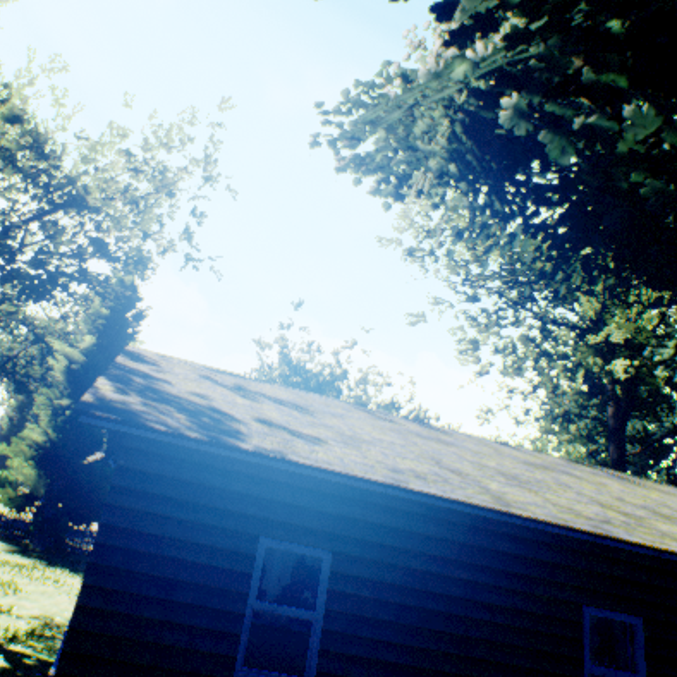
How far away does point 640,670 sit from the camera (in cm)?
924

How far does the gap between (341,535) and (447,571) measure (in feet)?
5.45

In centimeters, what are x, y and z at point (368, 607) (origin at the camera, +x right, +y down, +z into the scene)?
(33, 357, 797)

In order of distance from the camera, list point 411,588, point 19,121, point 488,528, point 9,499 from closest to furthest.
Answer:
point 411,588 → point 488,528 → point 19,121 → point 9,499

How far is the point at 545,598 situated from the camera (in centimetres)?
897

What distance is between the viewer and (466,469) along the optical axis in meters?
9.63

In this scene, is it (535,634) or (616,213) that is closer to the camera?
(535,634)

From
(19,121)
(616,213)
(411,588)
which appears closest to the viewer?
(411,588)

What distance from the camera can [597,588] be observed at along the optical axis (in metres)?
9.33

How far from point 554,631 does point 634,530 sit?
1.86 metres

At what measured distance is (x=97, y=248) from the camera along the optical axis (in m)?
19.4

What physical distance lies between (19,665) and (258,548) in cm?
793

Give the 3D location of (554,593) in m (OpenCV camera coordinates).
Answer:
(3.07, 3.67, 9.04)

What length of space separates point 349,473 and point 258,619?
1205cm

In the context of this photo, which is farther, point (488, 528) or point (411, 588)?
point (488, 528)

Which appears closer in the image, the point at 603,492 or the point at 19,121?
the point at 603,492

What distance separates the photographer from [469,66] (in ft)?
18.2

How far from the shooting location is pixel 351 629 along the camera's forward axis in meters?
7.81

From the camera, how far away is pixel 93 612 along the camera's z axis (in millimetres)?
6701

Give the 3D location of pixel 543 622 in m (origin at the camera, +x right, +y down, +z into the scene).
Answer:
(2.85, 4.01, 8.87)

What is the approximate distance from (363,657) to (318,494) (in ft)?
6.75

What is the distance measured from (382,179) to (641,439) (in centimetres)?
2128

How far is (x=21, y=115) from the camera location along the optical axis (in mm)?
18893
